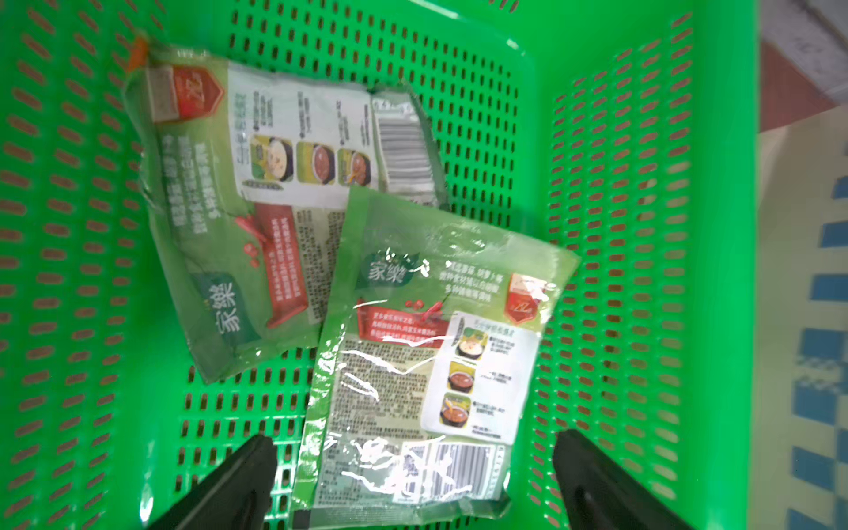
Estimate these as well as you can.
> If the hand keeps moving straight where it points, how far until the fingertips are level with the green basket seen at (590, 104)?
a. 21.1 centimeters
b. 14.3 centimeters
b
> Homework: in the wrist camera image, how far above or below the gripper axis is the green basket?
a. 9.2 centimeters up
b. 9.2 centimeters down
a
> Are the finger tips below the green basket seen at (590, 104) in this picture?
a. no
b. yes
b
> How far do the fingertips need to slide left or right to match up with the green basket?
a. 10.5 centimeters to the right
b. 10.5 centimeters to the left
a
